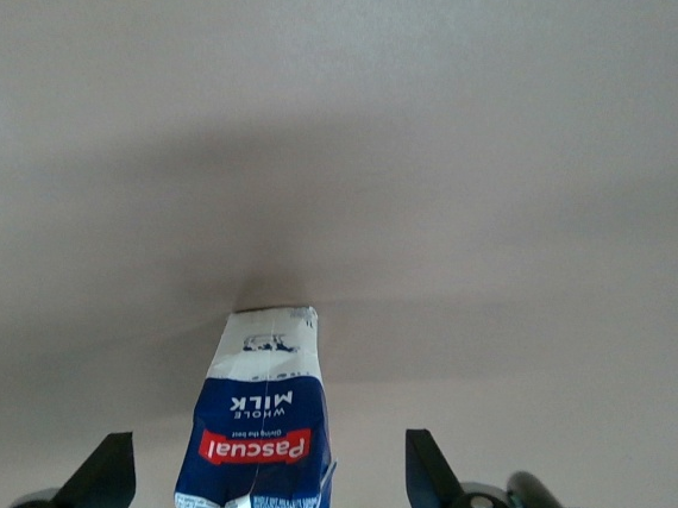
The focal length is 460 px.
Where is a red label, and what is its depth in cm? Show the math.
Location: (288, 447)
Endpoints: (199, 447), (309, 446)
Apparent size = √((309 − 199)² + (447 − 446)²) = 110 px
Real size ≈ 5.5 cm
Distance from the camera = focal length × real size ÷ apparent size = 460 × 5.5 ÷ 110 = 23.0 cm
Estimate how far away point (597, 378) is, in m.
0.40
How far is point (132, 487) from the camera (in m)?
0.15
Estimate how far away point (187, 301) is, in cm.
38.1
